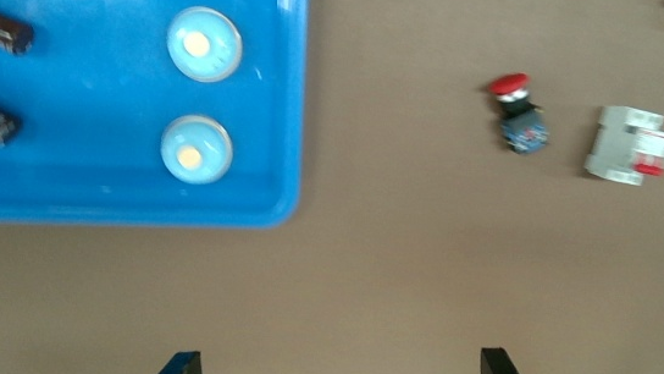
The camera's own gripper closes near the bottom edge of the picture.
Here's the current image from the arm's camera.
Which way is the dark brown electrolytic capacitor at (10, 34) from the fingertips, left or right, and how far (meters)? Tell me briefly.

I'd say 0.295 m to the left.

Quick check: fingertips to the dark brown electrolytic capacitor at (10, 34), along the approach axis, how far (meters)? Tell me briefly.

About 0.257 m, forward only.

